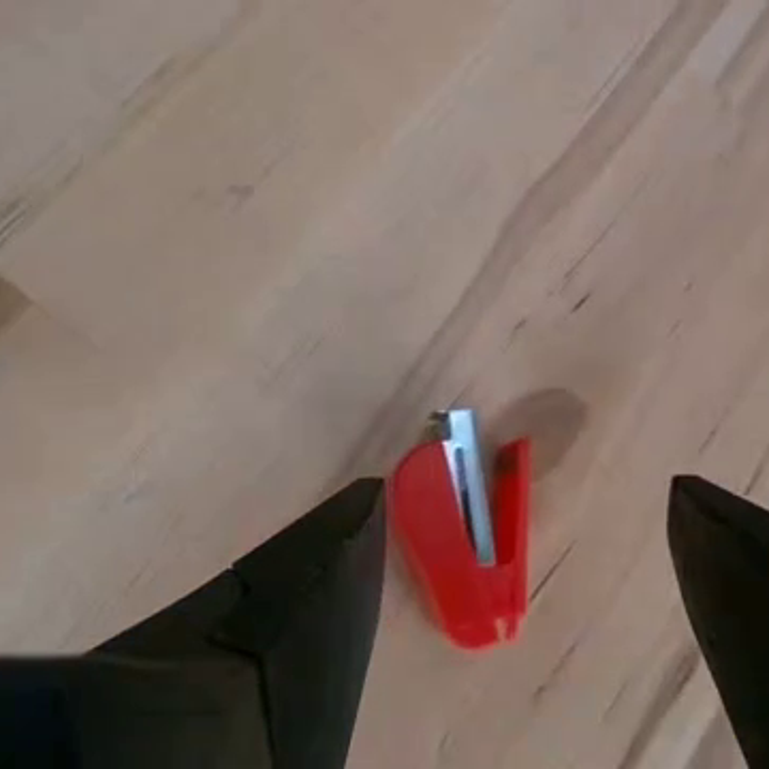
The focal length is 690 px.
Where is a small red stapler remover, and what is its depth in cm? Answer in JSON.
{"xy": [462, 535], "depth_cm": 12.9}
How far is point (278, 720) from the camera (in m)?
0.06
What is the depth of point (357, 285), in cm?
15.2
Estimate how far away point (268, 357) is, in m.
0.14
